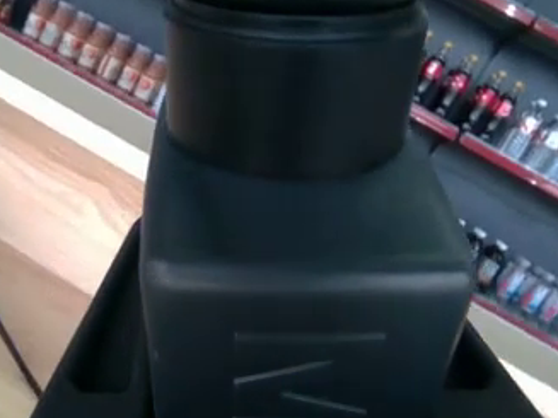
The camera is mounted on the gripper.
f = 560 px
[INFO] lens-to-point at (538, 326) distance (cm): 175.7
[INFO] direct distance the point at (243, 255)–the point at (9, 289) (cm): 42.2
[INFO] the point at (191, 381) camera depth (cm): 6.4
